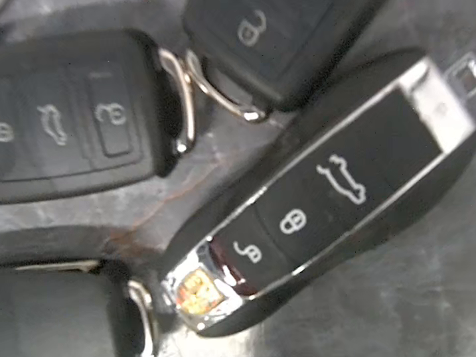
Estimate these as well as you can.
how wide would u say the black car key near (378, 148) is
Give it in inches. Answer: 1.1 in
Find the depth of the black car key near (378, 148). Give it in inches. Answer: 3.4 in
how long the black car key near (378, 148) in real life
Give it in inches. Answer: 3.0 in
